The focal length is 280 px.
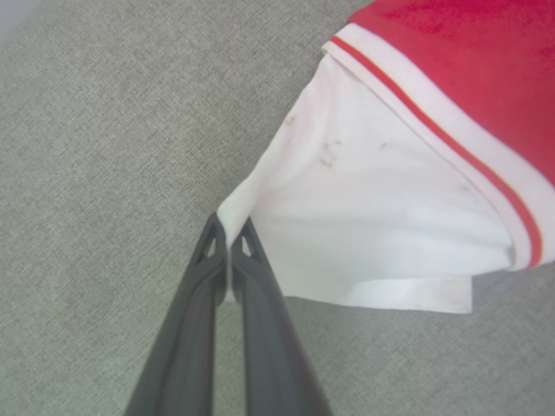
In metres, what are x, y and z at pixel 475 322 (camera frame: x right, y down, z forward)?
(0.090, 0.052, 0.139)

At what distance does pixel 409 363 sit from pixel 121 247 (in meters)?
0.148

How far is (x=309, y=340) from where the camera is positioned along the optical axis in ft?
0.442

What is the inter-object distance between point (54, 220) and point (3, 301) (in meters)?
0.054

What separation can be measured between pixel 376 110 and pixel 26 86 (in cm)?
20.1

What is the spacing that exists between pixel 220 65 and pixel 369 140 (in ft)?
0.278

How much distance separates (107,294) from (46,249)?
0.043 m

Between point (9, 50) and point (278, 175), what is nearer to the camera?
point (278, 175)

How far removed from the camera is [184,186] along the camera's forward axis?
0.451ft

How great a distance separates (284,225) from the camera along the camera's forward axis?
0.433 feet

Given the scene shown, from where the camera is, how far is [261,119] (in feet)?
0.460

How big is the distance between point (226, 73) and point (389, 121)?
0.085m

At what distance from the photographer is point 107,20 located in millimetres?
150

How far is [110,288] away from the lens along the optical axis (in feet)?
0.439

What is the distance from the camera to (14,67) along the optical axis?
0.491 feet

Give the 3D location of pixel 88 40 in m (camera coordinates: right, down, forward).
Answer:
(-0.112, -0.100, 0.149)

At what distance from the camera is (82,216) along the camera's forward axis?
136mm

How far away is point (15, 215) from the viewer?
137 mm

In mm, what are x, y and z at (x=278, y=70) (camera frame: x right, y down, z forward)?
(0, -70, 142)
